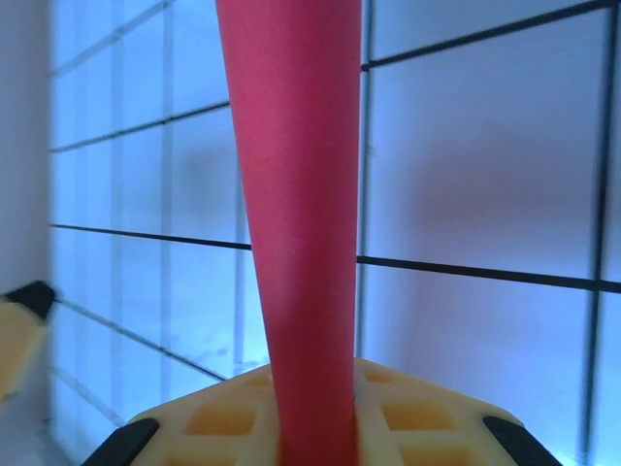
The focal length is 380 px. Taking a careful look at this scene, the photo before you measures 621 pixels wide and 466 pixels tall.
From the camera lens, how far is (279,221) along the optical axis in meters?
0.046

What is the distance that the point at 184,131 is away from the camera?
30.7 centimetres

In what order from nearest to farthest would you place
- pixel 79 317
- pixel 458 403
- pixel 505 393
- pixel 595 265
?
pixel 458 403
pixel 595 265
pixel 505 393
pixel 79 317

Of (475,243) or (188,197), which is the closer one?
(475,243)

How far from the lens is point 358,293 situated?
0.666ft

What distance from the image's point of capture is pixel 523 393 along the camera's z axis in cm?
15.3

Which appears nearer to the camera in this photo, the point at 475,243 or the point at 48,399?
the point at 475,243

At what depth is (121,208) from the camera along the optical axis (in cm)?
38.4

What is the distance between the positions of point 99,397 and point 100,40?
39.6 centimetres

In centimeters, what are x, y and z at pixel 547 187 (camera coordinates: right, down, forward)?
(9.1, -1.9, 14.6)

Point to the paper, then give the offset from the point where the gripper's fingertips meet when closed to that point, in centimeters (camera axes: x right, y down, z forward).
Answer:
(296, 194), offset (-0.4, -3.9, -4.8)

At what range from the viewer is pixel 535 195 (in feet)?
0.488

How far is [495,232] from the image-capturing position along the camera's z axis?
15.9 cm

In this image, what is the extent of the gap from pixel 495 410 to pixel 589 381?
0.344 feet

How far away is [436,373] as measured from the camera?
176 millimetres

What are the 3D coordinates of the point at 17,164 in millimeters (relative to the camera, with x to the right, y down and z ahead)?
(-401, -100, 521)

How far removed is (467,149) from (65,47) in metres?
0.529

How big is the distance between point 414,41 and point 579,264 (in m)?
0.120
